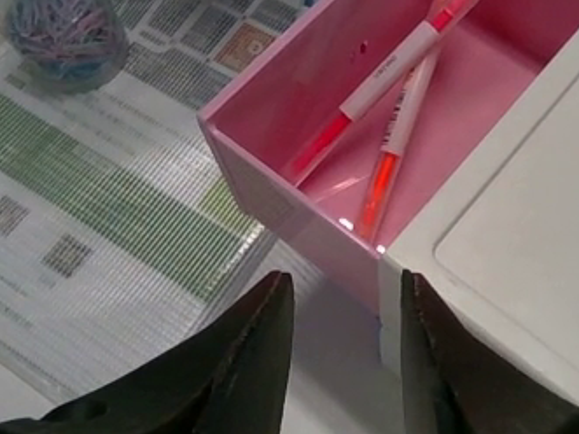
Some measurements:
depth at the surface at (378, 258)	0.202 m
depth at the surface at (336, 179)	0.285 m
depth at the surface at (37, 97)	0.424 m
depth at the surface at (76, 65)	0.406 m
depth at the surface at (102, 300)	0.367 m
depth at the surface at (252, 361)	0.104 m
